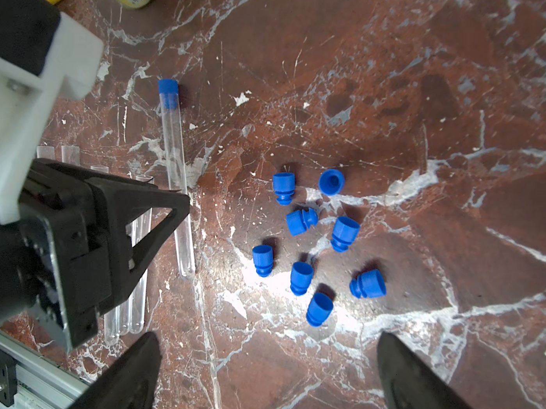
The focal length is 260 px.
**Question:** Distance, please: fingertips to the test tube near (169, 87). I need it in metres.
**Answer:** Roughly 0.196 metres

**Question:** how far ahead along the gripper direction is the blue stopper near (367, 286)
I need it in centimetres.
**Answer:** Roughly 6.4 centimetres

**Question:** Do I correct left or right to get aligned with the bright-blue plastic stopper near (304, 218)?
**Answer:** Right

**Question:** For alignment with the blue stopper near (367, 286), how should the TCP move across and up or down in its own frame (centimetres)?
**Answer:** 6.4 centimetres to the right, 3.8 centimetres down

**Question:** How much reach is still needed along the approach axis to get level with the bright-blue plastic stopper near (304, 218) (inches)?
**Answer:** Roughly 3.7 inches

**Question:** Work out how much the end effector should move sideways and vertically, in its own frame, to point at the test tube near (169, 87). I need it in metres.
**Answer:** 0.081 metres to the left, 0.064 metres up

